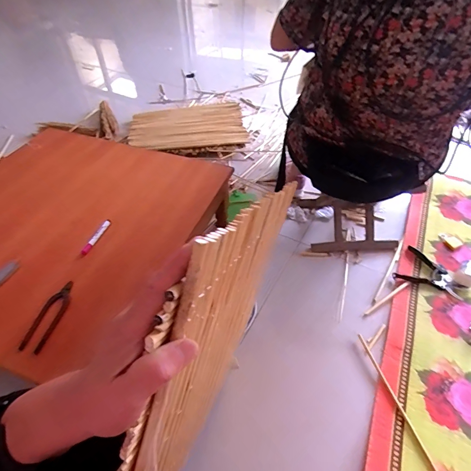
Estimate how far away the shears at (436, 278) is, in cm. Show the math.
Opposite edges: (407, 246), (462, 299)
Real size across the line of sight ≈ 22.4 cm
Apparent size = √((462 - 407)² + (299 - 246)²) = 76 px
Focal length ≈ 330 px
Depth = focal length · real size / apparent size = 330 · 22.4 / 76 = 97.3 cm
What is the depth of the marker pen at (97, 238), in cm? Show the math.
Opposite edges: (109, 220), (81, 255)
Real size across the line of sight ≈ 10.9 cm
Apparent size = √((109 - 81)² + (255 - 220)²) = 45 px
Depth = focal length · real size / apparent size = 330 · 10.9 / 45 = 79.9 cm
